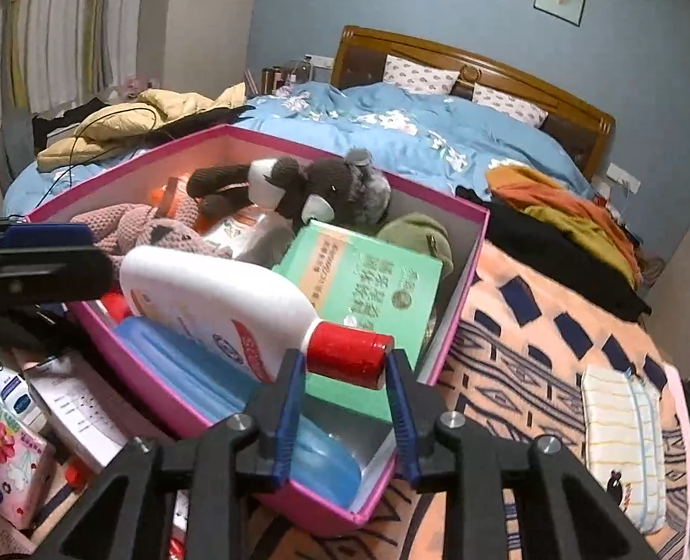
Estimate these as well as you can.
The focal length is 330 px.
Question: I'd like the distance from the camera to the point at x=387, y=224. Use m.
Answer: 0.275 metres

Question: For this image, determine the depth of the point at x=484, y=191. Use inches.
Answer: 35.7 inches

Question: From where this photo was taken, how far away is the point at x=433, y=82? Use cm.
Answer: 152.6 centimetres

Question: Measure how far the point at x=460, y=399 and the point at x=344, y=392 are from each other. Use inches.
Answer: 4.3 inches

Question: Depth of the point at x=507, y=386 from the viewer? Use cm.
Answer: 24.4 centimetres

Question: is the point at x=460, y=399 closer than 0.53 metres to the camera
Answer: Yes

